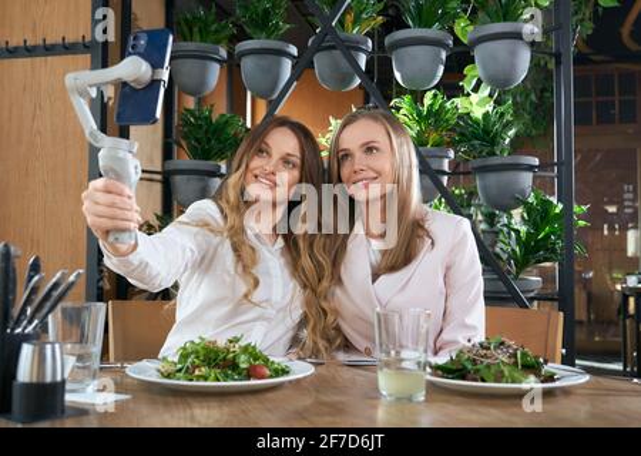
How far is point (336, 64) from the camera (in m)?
2.451
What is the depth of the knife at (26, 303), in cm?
94.0
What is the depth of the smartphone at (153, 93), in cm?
95.6
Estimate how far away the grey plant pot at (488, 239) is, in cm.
287.4
